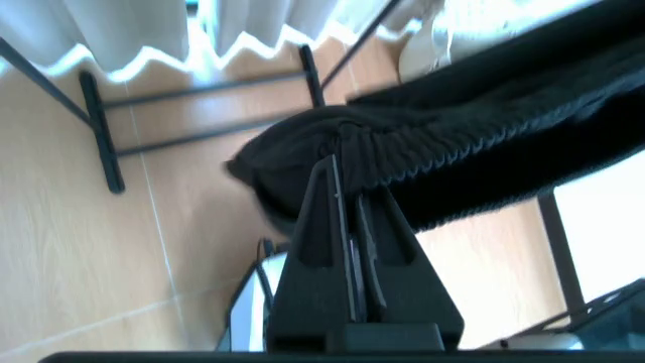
Between pixel 138,185 and pixel 518,285, the nearer to the camera turns out to be pixel 138,185.
Pixel 185,343 appears at a camera distance of 41.1 inches.
From where the picture was taken, pixel 130,94 is about 43.1 inches away.
